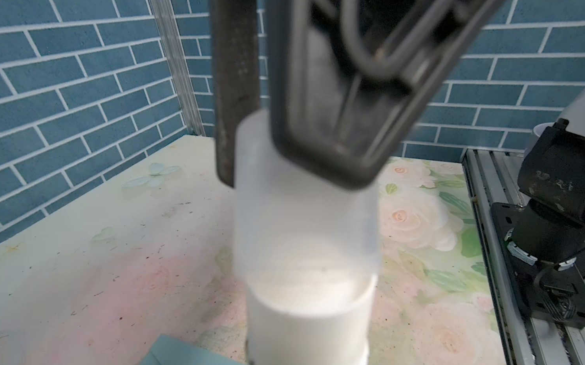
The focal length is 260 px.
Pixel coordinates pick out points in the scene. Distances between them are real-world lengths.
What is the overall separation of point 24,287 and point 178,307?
231 mm

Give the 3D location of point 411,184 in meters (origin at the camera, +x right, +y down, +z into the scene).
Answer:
(0.223, 0.008, 0.493)

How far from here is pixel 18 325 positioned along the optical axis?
11.88 inches

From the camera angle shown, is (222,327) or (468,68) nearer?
(222,327)

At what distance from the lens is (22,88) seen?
0.476 meters

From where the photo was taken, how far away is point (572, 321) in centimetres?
24.6

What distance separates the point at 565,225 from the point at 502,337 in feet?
0.432

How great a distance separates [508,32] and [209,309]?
2.080 feet

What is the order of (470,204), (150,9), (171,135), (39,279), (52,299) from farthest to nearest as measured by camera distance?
1. (171,135)
2. (150,9)
3. (470,204)
4. (39,279)
5. (52,299)

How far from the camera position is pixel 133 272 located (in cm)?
36.0

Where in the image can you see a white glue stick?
(308, 346)

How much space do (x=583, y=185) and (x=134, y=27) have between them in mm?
810

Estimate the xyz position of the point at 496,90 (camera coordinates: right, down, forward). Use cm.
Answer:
(39.3, -16.0, 52.8)

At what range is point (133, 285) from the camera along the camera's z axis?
34.0 cm

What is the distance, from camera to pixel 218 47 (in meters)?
0.071

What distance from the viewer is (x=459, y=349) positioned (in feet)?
0.784

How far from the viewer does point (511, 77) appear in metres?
0.512

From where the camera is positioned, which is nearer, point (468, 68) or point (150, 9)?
point (468, 68)
